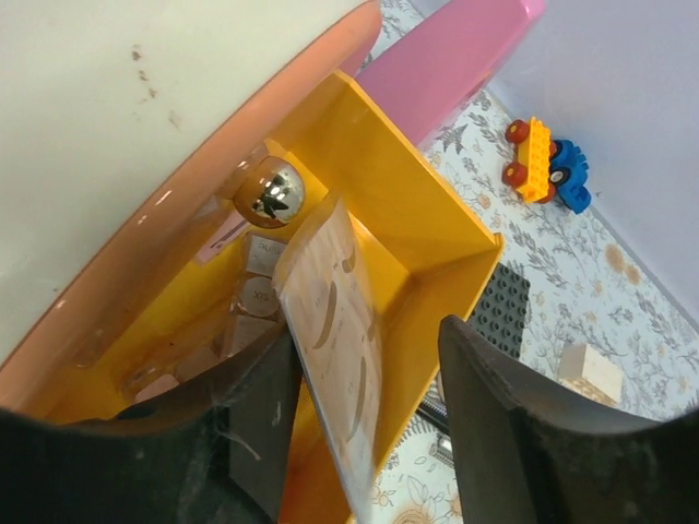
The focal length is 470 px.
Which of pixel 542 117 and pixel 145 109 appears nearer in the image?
pixel 145 109

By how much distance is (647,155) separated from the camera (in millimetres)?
556

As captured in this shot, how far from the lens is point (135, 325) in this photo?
0.729ft

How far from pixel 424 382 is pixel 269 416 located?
0.113 metres

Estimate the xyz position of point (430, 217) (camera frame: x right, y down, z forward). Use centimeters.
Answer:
(4.6, -2.5, 26.7)

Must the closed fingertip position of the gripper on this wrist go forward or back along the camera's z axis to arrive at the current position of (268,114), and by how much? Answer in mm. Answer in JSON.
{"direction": "back", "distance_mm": 38}

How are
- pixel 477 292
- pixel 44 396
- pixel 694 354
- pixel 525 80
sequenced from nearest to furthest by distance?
1. pixel 44 396
2. pixel 477 292
3. pixel 525 80
4. pixel 694 354

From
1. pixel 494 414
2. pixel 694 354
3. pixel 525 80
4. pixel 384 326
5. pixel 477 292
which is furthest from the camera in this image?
pixel 694 354

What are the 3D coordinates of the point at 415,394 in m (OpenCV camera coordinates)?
(0.029, 0.058, 0.203)

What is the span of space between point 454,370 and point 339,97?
0.167 meters

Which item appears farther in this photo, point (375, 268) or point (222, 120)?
point (375, 268)

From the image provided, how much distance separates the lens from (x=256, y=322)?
0.227 meters

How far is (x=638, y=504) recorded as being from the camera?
4.3 cm

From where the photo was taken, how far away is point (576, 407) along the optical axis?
0.240ft

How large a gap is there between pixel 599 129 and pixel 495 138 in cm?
13.3

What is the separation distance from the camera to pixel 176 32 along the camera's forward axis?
0.338 ft

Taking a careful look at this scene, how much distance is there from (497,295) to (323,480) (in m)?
0.313

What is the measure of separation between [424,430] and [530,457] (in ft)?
1.169

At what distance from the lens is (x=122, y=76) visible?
0.314ft

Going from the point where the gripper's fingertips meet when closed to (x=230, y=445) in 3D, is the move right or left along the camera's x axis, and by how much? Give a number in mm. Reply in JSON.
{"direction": "left", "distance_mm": 26}

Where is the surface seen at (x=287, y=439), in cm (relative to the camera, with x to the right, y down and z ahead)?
(-1.6, 4.8, 12.7)

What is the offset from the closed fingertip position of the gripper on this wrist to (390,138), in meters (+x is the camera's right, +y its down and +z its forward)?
(0.015, -0.084, 0.095)

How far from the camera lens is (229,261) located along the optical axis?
25.3 centimetres

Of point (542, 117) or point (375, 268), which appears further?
point (542, 117)

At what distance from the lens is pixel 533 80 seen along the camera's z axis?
0.563 metres

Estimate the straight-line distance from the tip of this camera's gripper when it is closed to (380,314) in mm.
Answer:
139

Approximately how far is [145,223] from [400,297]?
0.214 metres
